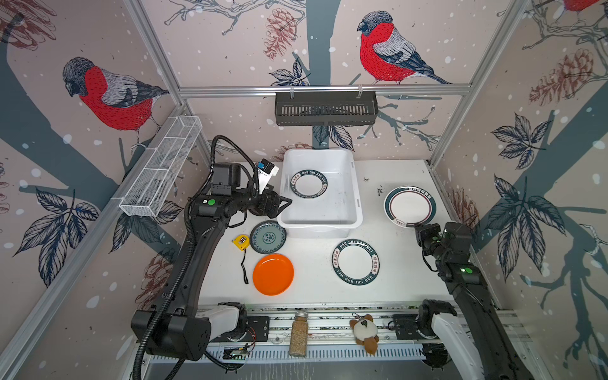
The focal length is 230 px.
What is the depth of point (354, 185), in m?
0.958
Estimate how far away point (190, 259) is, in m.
0.432
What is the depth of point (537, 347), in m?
0.714
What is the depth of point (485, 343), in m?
0.451
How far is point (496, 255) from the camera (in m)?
0.842
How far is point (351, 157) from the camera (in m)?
1.071
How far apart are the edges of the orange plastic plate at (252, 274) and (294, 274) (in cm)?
15.8
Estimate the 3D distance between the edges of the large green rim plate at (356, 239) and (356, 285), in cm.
17.5
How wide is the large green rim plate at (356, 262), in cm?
18.2
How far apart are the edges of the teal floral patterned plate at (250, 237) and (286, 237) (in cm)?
15.0
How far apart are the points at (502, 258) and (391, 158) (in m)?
0.644
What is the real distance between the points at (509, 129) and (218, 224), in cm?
93.6
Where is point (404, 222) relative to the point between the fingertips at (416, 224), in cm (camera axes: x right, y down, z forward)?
-3.6, -0.2, 2.0
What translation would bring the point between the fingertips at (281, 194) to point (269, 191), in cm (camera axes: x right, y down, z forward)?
-4.4, -1.0, 2.1
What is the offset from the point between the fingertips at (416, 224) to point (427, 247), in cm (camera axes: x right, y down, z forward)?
-1.9, 5.2, -11.2
